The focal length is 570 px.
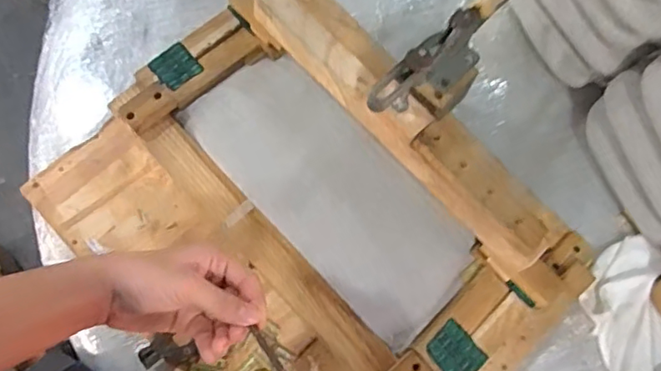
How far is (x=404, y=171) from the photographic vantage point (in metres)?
0.620

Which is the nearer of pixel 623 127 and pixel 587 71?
pixel 623 127

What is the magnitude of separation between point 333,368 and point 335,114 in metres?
0.281

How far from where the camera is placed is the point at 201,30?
26.77 inches

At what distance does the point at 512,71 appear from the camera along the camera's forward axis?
751mm

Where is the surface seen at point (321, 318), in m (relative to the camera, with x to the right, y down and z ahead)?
(-0.009, 0.142, 0.608)

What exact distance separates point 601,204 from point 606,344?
6.66 inches

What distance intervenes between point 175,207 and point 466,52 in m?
0.378

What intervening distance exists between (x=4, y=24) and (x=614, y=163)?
5.653 ft

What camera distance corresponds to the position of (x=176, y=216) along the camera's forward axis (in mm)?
670

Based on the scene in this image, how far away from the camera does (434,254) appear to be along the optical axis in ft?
1.985

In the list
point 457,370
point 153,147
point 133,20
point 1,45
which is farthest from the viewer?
point 1,45

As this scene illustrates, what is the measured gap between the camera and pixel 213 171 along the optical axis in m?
0.639

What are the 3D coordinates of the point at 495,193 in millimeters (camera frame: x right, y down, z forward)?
(163, 8, 555)

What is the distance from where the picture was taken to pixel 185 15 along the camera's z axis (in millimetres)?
755

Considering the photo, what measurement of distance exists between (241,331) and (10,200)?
132.7 cm

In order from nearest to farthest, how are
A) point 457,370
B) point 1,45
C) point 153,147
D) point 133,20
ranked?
point 457,370 → point 153,147 → point 133,20 → point 1,45

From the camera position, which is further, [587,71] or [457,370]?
[587,71]

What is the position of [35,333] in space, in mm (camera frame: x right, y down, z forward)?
(-221, 111, 432)

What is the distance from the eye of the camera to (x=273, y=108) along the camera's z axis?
0.647 meters

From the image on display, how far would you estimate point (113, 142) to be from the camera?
0.684 metres

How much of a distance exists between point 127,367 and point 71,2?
0.483 m
